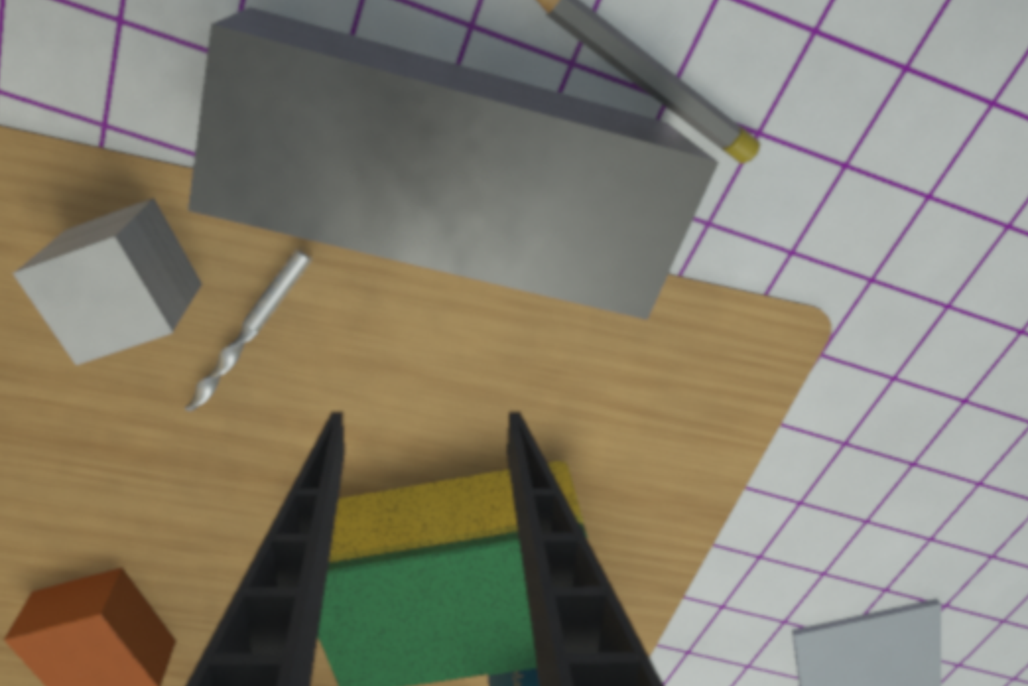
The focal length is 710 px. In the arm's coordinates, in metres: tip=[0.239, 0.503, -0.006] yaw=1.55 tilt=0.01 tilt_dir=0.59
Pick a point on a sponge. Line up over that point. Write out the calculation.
Sponge: at (428, 584)
Going straight down, the gripper lands at: (424, 281)
Error right in the picture ≈ 0.002 m
Error up in the picture ≈ -0.105 m
Picture right, in the arm's axes = (cos(yaw), sin(yaw)) = (cos(1.55), sin(1.55)) = (0.021, 1.000)
Picture up, in the arm's axes = (-sin(yaw), cos(yaw)) = (-1.000, 0.021)
Move = error right · picture right + error up · picture up = 0.002 · (0.021, 1.000) + (-0.105) · (-1.000, 0.021) = (0.105, 0.000) m
Goal = tip + move = (0.239, 0.503) + (0.105, 0.000) = (0.344, 0.503) m
Distance to move = √(0.105² + 0.000²) = 0.105 m
Lined up to begin with (within 0.02 m)? 0.105 ≥ 0.02, so no
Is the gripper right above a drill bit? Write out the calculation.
Drill bit: at (255, 322)
Going straight down, the gripper lands at: (424, 281)
Error right in the picture ≈ -0.060 m
Error up in the picture ≈ -0.012 m
Picture right, in the arm's axes = (cos(yaw), sin(yaw)) = (cos(1.55), sin(1.55)) = (0.021, 1.000)
Picture up, in the arm's axes = (-sin(yaw), cos(yaw)) = (-1.000, 0.021)
Move = error right · picture right + error up · picture up = -0.060 · (0.021, 1.000) + (-0.012) · (-1.000, 0.021) = (0.011, -0.060) m
Goal = tip + move = (0.239, 0.503) + (0.011, -0.060) = (0.250, 0.443) m
Distance to move = √(0.011² + (-0.060)²) = 0.061 m
Lined up (within 0.02 m)? 0.061 ≥ 0.02, so no
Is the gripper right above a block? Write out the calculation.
Block: at (440, 164)
Going straight down, the gripper lands at: (424, 281)
Error right in the picture ≈ 0.005 m
Error up in the picture ≈ 0.055 m
Picture right, in the arm's axes = (cos(yaw), sin(yaw)) = (cos(1.55), sin(1.55)) = (0.021, 1.000)
Picture up, in the arm's axes = (-sin(yaw), cos(yaw)) = (-1.000, 0.021)
Move = error right · picture right + error up · picture up = 0.005 · (0.021, 1.000) + 0.055 · (-1.000, 0.021) = (-0.055, 0.006) m
Goal = tip + move = (0.239, 0.503) + (-0.055, 0.006) = (0.184, 0.509) m
Distance to move = √((-0.055)² + 0.006²) = 0.055 m
Lined up (within 0.02 m)? 0.055 ≥ 0.02, so no
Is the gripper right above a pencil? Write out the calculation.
Pencil: at (641, 68)
Going straight down, the gripper lands at: (424, 281)
Error right in the picture ≈ 0.065 m
Error up in the picture ≈ 0.074 m
Picture right, in the arm's axes = (cos(yaw), sin(yaw)) = (cos(1.55), sin(1.55)) = (0.021, 1.000)
Picture up, in the arm's axes = (-sin(yaw), cos(yaw)) = (-1.000, 0.021)
Move = error right · picture right + error up · picture up = 0.065 · (0.021, 1.000) + 0.074 · (-1.000, 0.021) = (-0.073, 0.067) m
Goal = tip + move = (0.239, 0.503) + (-0.073, 0.067) = (0.166, 0.570) m
Distance to move = √((-0.073)² + 0.067²) = 0.099 m
Lined up (within 0.02 m)? 0.099 ≥ 0.02, so no
